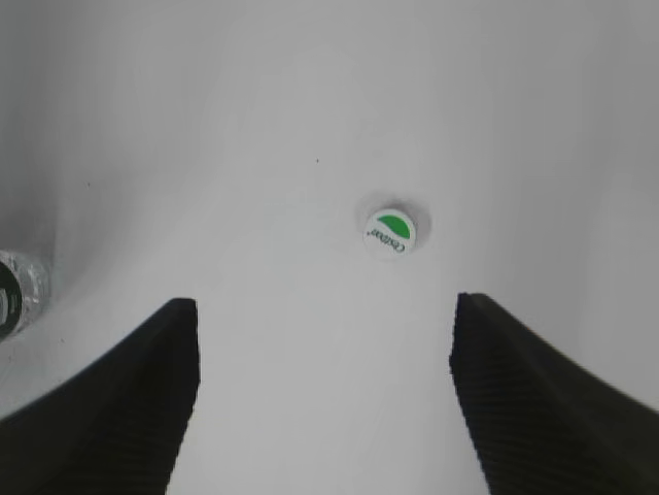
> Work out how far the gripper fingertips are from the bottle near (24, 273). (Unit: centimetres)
approx. 28.3 cm
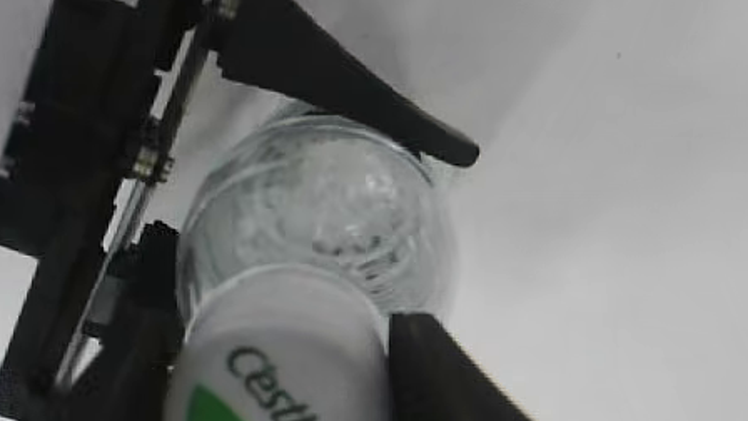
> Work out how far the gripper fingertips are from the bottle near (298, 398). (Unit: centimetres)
approx. 1.8 cm
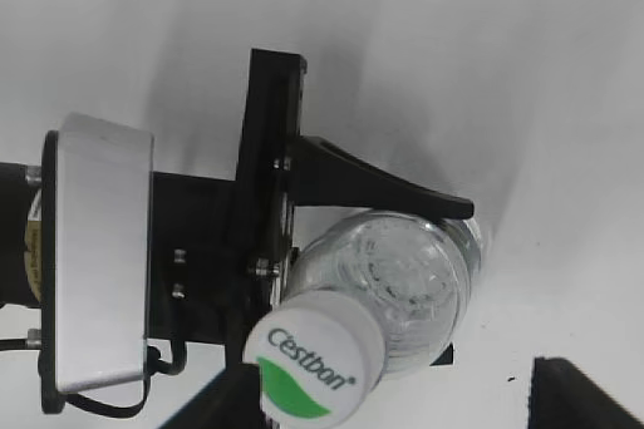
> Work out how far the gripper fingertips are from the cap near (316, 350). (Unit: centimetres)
approx. 2.4 cm
